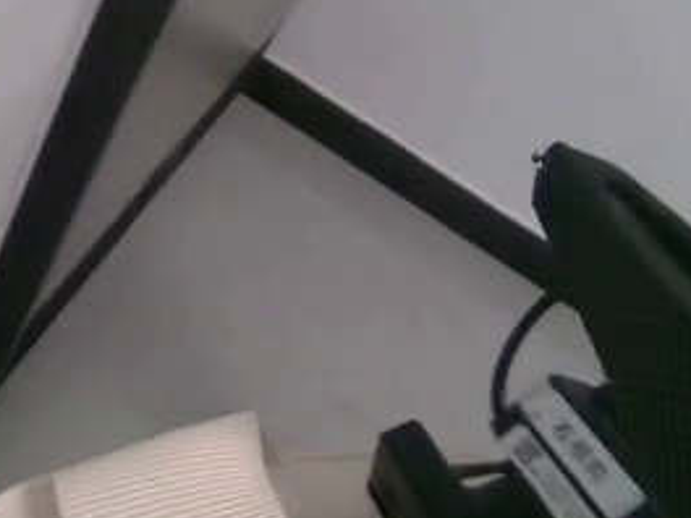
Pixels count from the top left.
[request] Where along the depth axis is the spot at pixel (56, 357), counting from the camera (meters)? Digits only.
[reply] 0.88
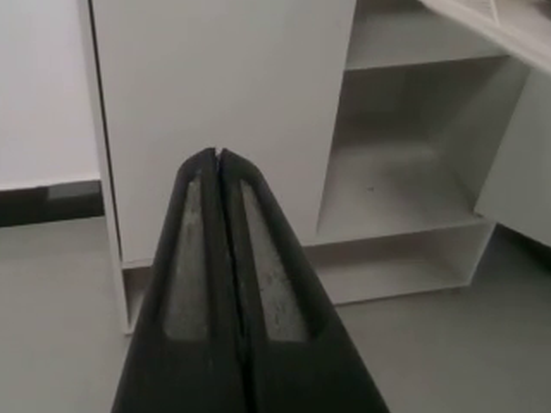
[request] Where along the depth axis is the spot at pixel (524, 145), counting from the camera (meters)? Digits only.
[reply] 0.63
